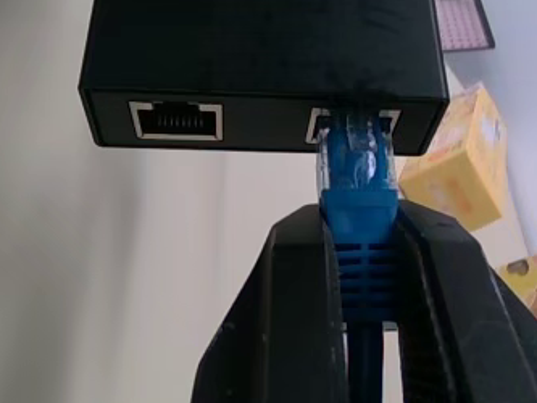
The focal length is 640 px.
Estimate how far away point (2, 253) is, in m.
0.19
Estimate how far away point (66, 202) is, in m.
0.22
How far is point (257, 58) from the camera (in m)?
0.11
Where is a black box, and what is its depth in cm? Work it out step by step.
Location: (257, 12)
Endpoints: (93, 13), (434, 23)
Size in pixels = √((434 - 93)² + (23 - 13)²) = 341 px
True size ≈ 6.2 cm
Distance = focal length × true size / size in pixels = 640 × 6.2 / 341 = 11.6 cm
